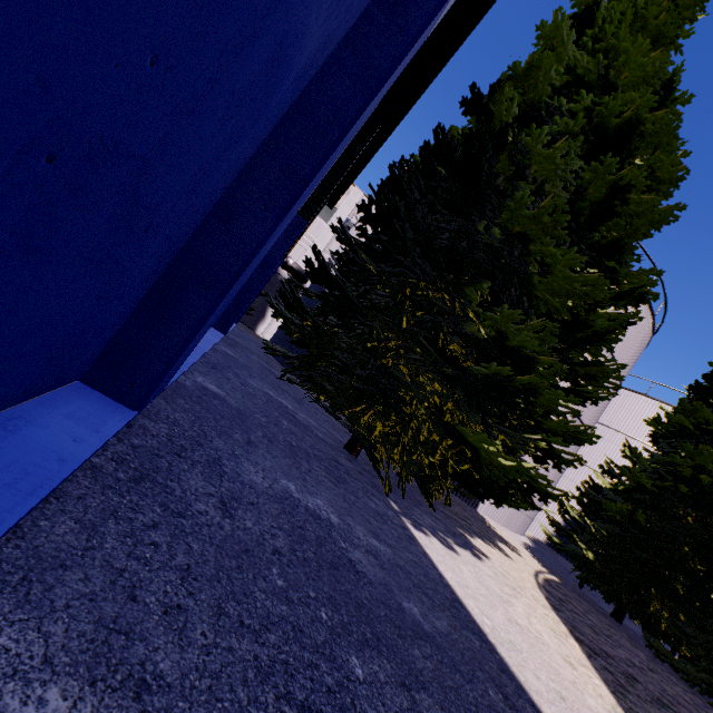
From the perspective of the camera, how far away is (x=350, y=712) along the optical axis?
1738mm

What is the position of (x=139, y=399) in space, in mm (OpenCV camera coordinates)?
(-1833, 363, 3016)

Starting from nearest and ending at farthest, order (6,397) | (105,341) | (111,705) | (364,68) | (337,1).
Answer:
(111,705), (6,397), (337,1), (105,341), (364,68)

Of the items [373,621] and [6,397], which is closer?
[6,397]

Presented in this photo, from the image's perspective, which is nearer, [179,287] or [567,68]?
[179,287]

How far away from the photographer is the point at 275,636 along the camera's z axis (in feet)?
6.12

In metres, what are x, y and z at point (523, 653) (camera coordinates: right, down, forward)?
(1.80, 3.20, 3.85)

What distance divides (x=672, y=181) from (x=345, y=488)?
12513 millimetres

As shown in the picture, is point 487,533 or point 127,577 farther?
point 487,533

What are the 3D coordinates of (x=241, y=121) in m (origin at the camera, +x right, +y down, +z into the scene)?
(-0.75, -1.52, 2.31)

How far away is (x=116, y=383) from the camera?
2.95m

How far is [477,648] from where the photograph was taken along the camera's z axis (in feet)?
10.6

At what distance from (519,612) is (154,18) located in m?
6.96

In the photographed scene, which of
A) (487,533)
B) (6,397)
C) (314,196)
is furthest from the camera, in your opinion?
(314,196)

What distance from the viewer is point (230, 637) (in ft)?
5.52

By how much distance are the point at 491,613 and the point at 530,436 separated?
441 centimetres

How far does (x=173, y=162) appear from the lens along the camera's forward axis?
6.04 feet

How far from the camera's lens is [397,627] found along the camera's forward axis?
8.85ft

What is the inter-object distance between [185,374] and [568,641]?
707cm

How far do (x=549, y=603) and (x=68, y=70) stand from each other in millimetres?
9620

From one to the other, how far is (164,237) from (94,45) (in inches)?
62.7

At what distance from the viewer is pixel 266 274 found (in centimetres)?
1270

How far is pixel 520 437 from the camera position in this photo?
777cm
